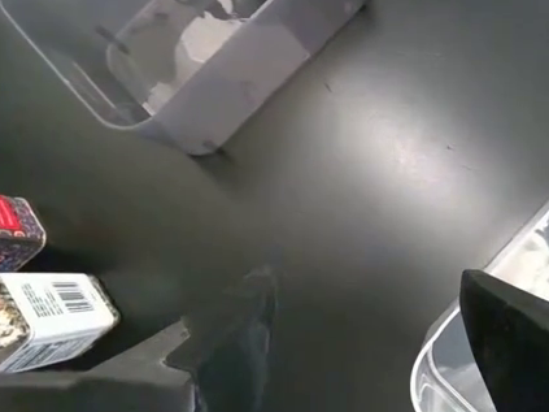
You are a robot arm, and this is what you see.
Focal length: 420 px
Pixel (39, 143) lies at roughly 361 millimetres from the camera.
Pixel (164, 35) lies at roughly 336 millimetres from the camera.
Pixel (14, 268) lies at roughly 339 millimetres from the camera.
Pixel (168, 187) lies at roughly 323 millimetres from the camera.
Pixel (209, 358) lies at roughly 65 millimetres from the camera.
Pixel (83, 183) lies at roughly 343 millimetres from the camera.
